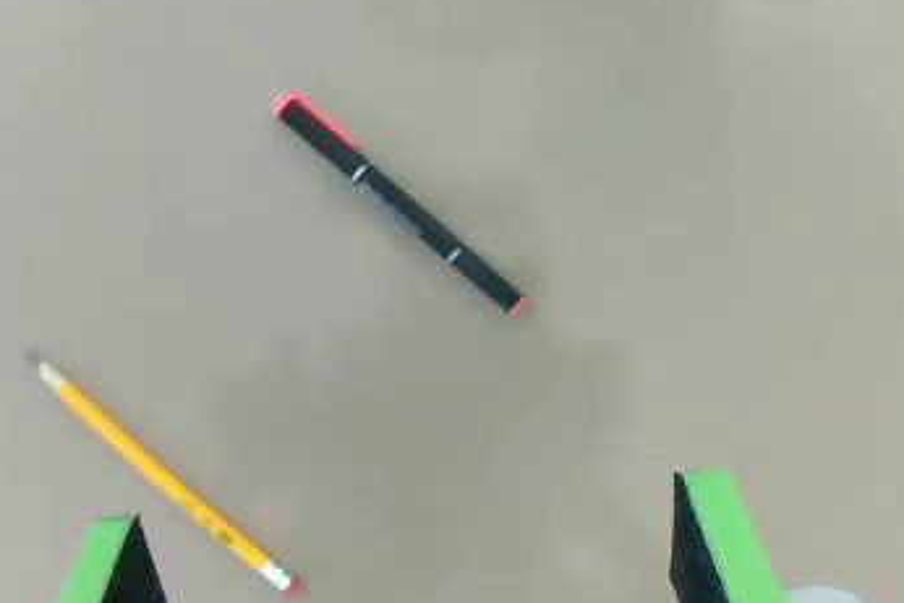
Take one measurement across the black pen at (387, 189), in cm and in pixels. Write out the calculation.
Actual size ≈ 13.7 cm
Opposite edges: (278, 96), (524, 307)
Size in pixels = √((524 − 278)² + (307 − 96)²) = 324 px
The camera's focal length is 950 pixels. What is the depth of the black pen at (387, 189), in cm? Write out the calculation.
Depth = focal length × actual size ÷ size in pixels = 950 × 13.7 ÷ 324 = 40.2 cm
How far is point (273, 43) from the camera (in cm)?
41.0
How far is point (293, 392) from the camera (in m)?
0.404
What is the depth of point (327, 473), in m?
0.402
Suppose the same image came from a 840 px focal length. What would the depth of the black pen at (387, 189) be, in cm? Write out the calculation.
Depth = focal length × actual size ÷ size in pixels = 840 × 13.7 ÷ 324 = 35.5 cm
